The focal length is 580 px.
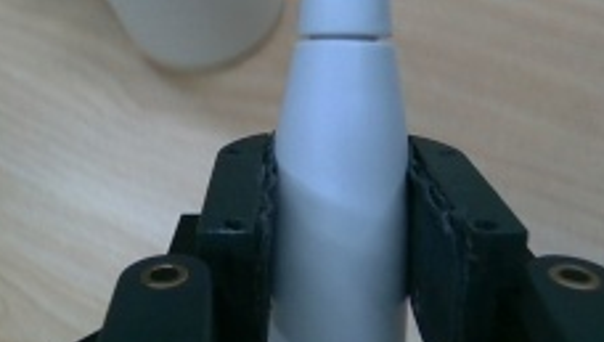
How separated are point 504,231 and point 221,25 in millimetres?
170

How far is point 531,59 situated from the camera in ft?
0.744

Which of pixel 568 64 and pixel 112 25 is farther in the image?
pixel 112 25

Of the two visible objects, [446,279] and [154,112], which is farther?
[154,112]

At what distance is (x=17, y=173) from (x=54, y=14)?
8.5 centimetres

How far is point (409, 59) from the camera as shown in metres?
0.233

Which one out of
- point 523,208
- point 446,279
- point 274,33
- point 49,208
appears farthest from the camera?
point 274,33

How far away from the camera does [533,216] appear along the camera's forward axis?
19.9 centimetres

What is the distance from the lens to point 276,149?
9.7cm

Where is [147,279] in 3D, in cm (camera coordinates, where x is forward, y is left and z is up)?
(7.0, 1.9, -1.3)

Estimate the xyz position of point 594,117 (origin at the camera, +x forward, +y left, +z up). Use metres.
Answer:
(0.213, -0.107, 0.020)

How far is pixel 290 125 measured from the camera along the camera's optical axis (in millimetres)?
94

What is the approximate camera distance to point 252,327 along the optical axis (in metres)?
0.078

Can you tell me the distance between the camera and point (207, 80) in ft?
0.786

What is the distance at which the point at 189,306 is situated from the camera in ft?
0.214

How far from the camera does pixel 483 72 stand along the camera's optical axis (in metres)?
0.226

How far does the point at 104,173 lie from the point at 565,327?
0.195 meters

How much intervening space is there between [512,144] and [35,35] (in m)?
0.214

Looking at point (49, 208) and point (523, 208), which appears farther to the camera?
point (49, 208)

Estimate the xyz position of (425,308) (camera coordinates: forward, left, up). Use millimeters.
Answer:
(88, -18, -21)

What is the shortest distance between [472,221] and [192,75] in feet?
0.611

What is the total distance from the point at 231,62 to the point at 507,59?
11.2cm

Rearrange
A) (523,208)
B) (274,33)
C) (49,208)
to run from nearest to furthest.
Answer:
(523,208) < (49,208) < (274,33)
